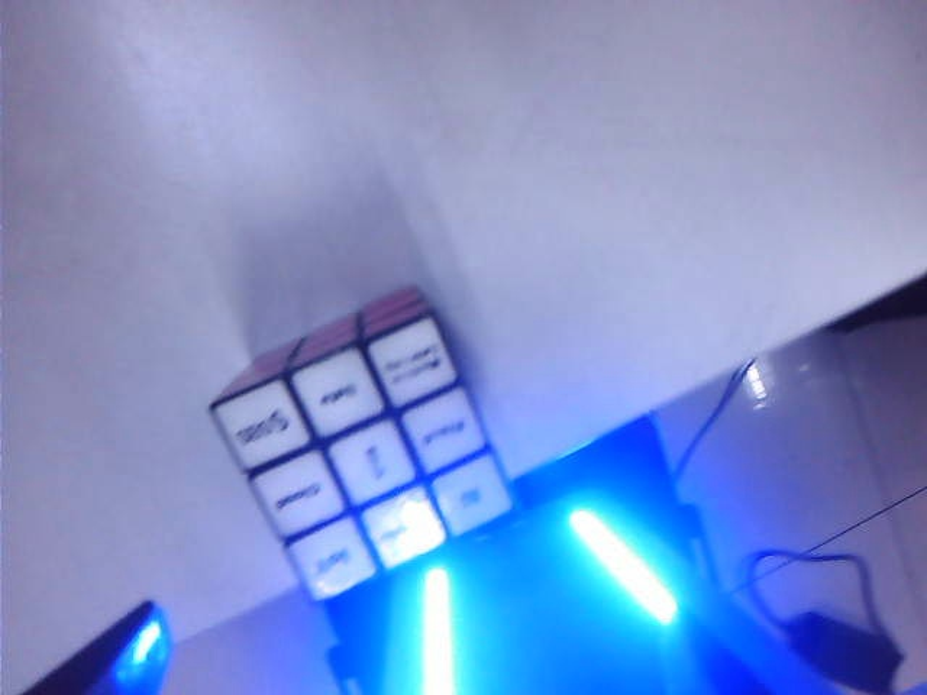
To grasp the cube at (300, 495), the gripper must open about 1.8 centimeters.
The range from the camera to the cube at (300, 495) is 16.3 centimeters.
